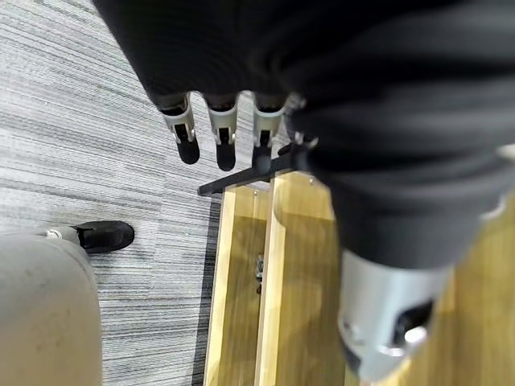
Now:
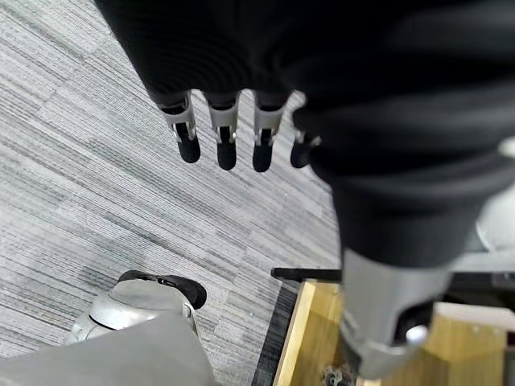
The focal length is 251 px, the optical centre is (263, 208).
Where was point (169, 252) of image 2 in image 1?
[77, 197]
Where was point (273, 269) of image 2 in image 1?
[198, 188]
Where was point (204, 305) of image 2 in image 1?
[135, 239]
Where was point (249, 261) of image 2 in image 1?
[171, 187]
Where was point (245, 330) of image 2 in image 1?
[184, 249]
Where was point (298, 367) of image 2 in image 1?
[234, 264]
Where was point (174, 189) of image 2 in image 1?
[56, 129]
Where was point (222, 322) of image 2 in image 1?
[159, 249]
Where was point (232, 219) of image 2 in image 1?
[140, 150]
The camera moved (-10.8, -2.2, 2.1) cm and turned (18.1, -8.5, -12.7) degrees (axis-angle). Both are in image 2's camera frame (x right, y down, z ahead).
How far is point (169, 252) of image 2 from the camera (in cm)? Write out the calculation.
Same point in image 1: (77, 197)
Lens distortion: small
With the camera's turn undone = (77, 197) rotated by (-18.1, 8.5, 12.7) degrees = (125, 240)
Shift in x = 125 - 169 = -44 px
Pixels from centre = 125 - 263 = -138 px
Depth = (focal length × move right - pixels from centre × move ahead) / shift = (251 × (-10.8) - (-138) × 2.1) / (-44) = (-2710.8 - (-289.8)) / (-44) = -2421 / (-44) = 55.0 cm
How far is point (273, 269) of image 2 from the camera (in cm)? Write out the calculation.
Same point in image 1: (198, 188)
Lens distortion: small
With the camera's turn undone = (198, 188) rotated by (-18.1, 8.5, 12.7) degrees = (233, 258)
Shift in x = 233 - 273 = -40 px
Pixels from centre = 233 - 263 = -30 px
Depth = (focal length × move right - pixels from centre × move ahead) / shift = (251 × (-10.8) - (-30) × 2.1) / (-40) = (-2710.8 - (-63)) / (-40) = -2647.8 / (-40) = 66.2 cm
